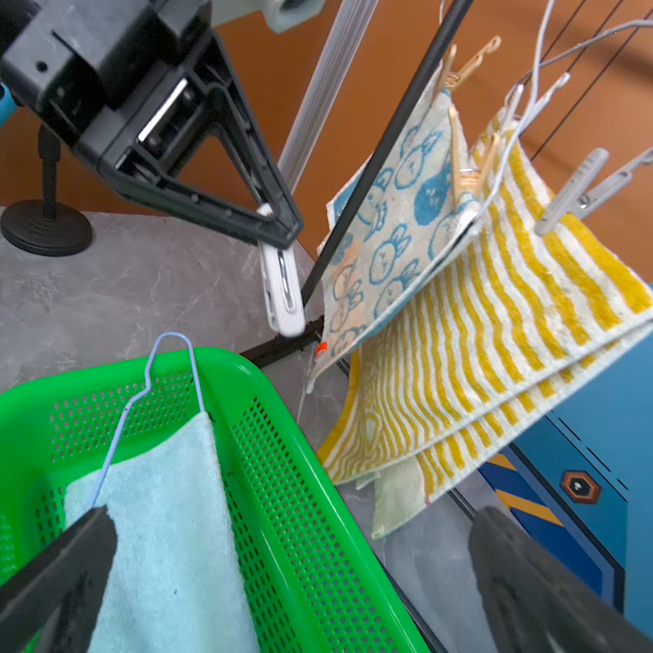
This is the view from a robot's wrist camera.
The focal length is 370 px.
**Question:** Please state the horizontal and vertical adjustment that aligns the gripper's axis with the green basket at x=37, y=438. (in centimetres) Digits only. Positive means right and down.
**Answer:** (-21.8, 13.5)

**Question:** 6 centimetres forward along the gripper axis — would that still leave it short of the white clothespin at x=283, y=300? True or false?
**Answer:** True

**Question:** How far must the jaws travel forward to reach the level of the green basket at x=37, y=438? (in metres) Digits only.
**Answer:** 0.170

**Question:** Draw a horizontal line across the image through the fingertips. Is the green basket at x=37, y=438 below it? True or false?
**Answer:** False

